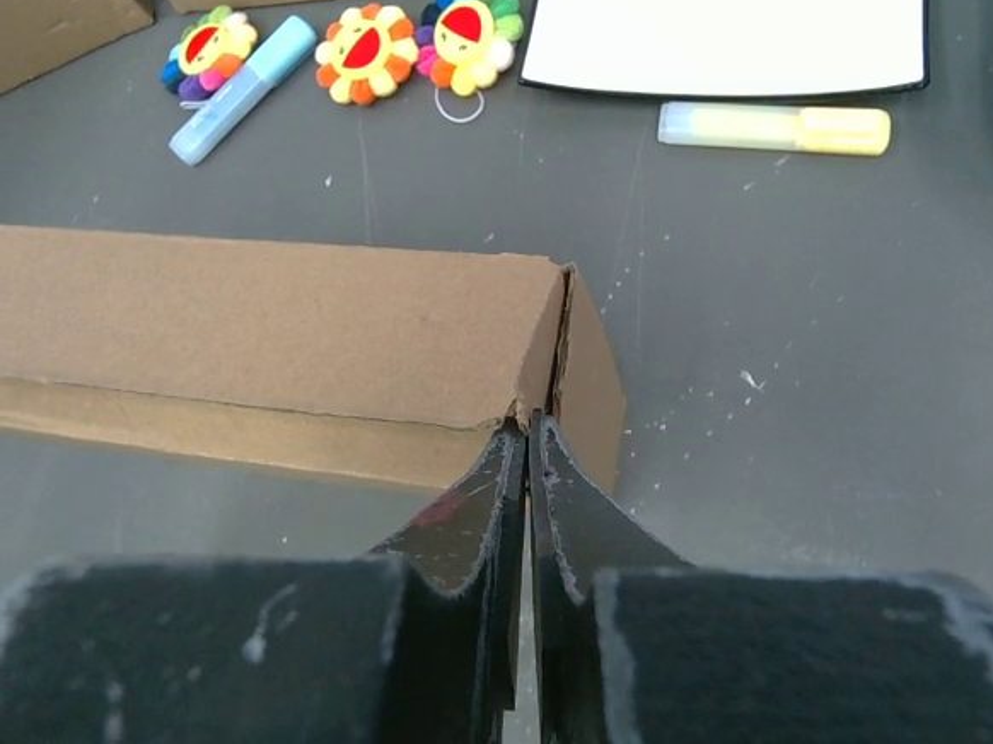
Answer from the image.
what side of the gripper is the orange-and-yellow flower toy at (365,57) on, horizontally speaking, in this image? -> left
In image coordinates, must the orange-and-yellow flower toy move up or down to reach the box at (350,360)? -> down
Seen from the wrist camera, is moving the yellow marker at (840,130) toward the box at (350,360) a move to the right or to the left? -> left
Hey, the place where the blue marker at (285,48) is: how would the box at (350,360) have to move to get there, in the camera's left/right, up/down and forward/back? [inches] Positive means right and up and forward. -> [-4.6, +7.5, +10.2]
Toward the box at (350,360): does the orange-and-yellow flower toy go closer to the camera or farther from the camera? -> closer
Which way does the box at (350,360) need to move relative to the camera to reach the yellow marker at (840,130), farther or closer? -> farther
